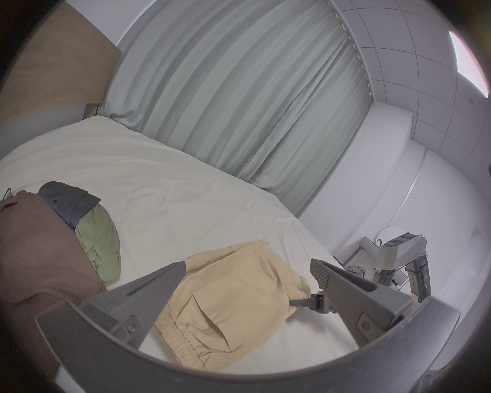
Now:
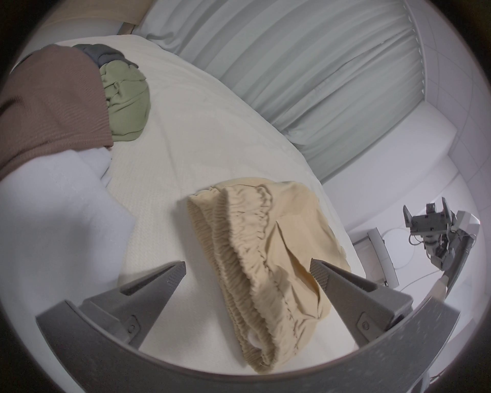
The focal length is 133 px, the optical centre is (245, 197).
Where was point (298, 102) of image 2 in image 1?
[257, 152]
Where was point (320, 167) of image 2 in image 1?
[294, 200]
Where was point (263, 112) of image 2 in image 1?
[228, 169]
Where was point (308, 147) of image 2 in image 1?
[277, 187]
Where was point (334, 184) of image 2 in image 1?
[312, 211]
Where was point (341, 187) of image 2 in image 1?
[320, 211]
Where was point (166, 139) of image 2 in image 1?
[137, 271]
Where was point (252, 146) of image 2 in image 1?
[208, 234]
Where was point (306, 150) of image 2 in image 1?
[277, 190]
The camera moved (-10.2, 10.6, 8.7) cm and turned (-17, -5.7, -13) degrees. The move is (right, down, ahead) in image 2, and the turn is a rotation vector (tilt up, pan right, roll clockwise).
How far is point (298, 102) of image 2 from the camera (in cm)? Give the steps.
Same point in image 1: (257, 152)
Lens distortion: too large to triangulate
Depth by eye ≈ 97.8 cm
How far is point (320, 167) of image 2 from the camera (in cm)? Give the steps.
Same point in image 1: (294, 200)
Lens distortion: too large to triangulate
Depth by eye ≈ 169.4 cm
